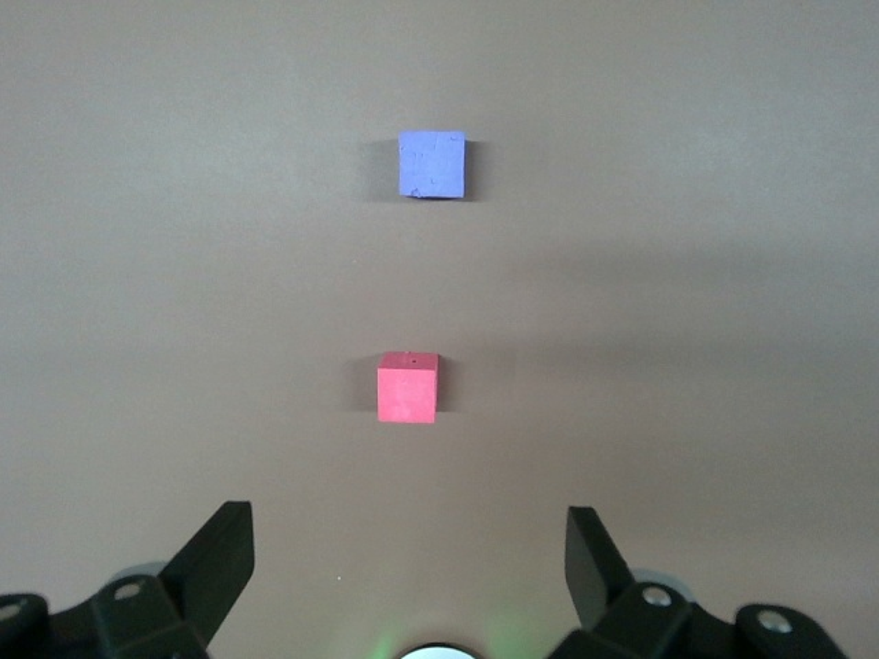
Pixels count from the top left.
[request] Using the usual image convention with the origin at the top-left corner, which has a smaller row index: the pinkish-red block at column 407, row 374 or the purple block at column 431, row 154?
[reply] The purple block.
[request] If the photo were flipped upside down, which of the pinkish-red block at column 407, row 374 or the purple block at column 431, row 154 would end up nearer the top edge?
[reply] The pinkish-red block.
